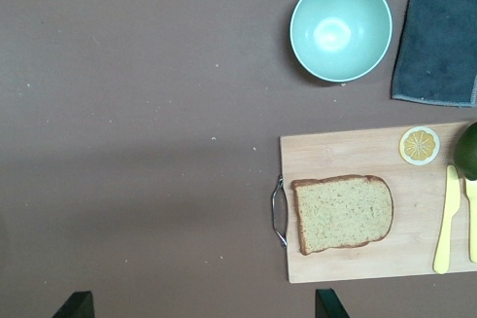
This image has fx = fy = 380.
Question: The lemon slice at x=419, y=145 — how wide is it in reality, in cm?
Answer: 5.9 cm

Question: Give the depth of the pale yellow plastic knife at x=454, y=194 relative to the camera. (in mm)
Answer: 566 mm

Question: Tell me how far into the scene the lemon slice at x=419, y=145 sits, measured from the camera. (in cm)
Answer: 55.6 cm

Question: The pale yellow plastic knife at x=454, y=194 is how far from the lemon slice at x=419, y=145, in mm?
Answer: 95 mm

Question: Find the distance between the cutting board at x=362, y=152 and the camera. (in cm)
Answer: 56.3 cm

